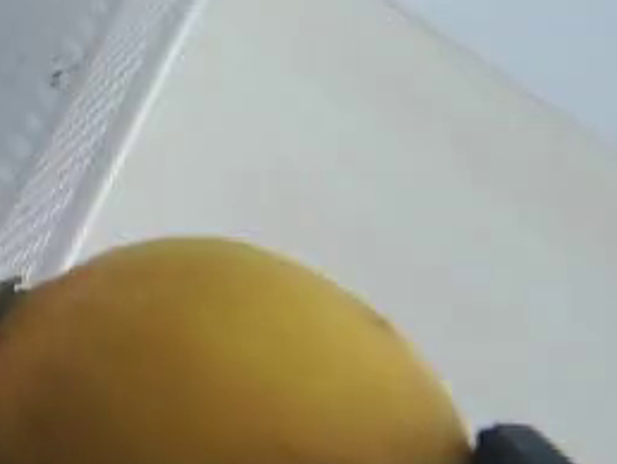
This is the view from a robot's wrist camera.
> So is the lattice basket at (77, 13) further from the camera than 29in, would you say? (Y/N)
N
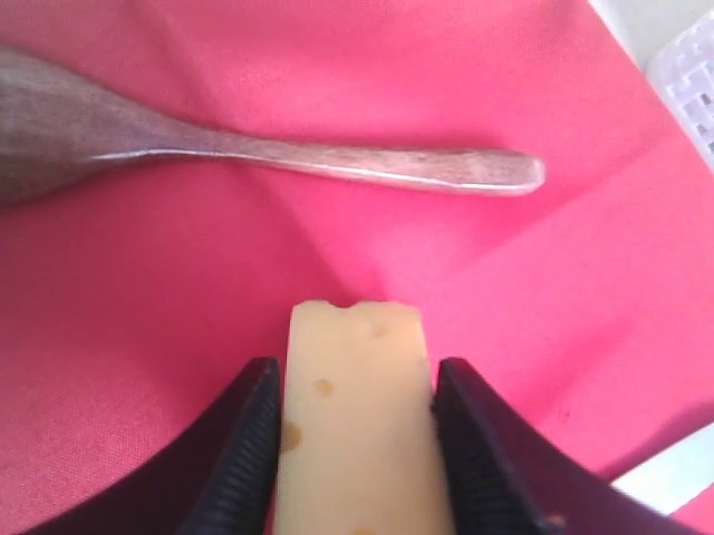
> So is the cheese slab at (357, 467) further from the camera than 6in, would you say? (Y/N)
N
